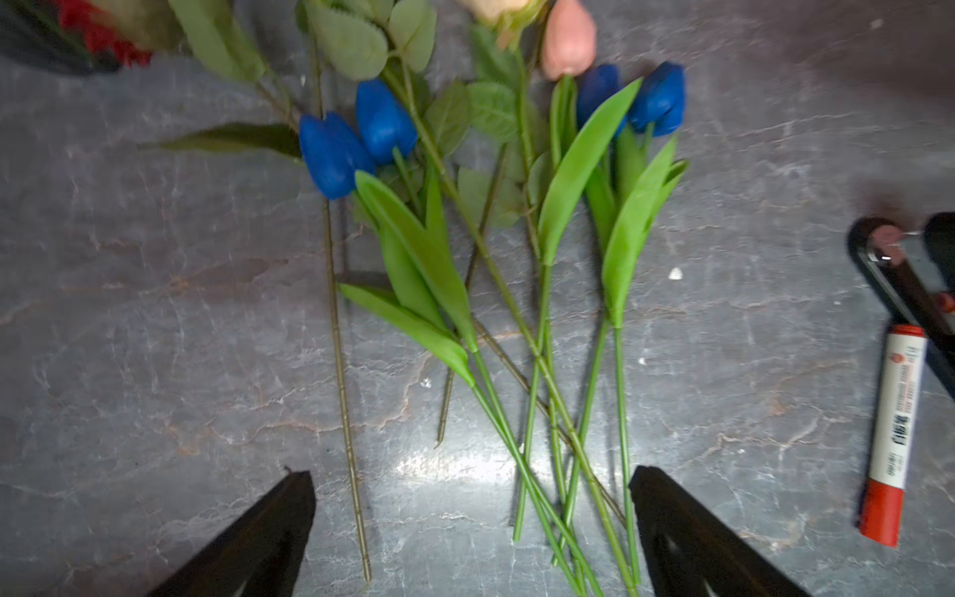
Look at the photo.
Where is the loose flowers @ <544, 291> left-right relative to the gripper fingers, and how far (centimetres)? Answer: right: 4.7 cm
Tell me the along-axis distance from the gripper's tips to the loose flowers @ <544, 291>. (in centimetres) Answer: about 13.8 cm
